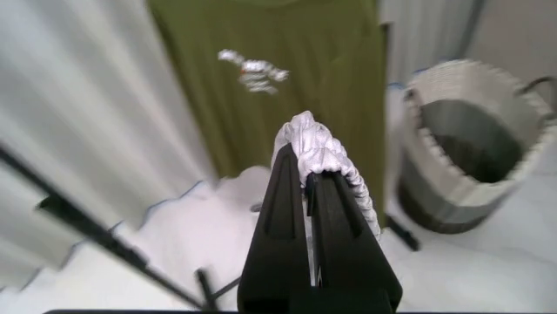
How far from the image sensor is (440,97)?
1040mm

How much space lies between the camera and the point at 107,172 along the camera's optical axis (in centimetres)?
119.4

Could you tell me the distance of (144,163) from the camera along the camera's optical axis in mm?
1246

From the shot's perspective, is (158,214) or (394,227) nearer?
(394,227)

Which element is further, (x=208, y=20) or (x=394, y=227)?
(x=394, y=227)

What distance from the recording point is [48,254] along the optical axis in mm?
1256

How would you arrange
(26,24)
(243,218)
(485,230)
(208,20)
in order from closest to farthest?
(208,20)
(26,24)
(485,230)
(243,218)

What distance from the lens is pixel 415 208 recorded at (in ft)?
3.222

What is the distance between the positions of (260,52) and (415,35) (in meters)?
1.264

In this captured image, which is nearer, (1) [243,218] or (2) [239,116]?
(2) [239,116]

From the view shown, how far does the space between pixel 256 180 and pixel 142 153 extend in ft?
1.724

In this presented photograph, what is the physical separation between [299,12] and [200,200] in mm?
1141

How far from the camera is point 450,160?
44.88 inches

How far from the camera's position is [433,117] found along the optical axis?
3.556 ft

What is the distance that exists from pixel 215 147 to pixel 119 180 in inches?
30.90

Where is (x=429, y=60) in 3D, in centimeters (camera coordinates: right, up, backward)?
(87.6, 56.0, -161.8)

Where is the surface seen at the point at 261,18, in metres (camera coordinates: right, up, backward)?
(-0.024, 0.216, -0.438)

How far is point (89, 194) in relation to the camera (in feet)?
3.784

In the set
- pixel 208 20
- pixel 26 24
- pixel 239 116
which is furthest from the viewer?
pixel 26 24

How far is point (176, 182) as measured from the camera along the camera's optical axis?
4.527ft

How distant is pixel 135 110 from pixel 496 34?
5.304 ft

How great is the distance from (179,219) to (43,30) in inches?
34.36

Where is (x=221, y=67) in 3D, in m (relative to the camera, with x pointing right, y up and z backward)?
(-0.107, 0.174, -0.546)
